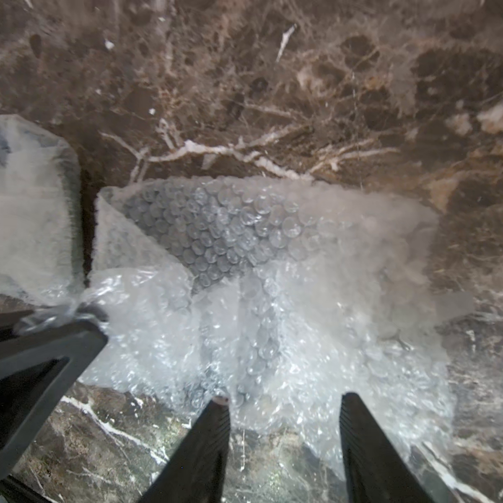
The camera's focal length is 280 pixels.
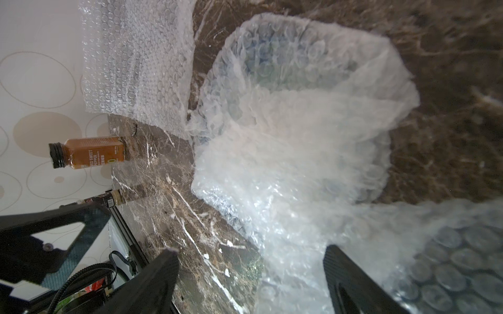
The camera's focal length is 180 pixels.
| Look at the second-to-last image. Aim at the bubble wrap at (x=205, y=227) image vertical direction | Up. |
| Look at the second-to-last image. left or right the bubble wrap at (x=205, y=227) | Left. |
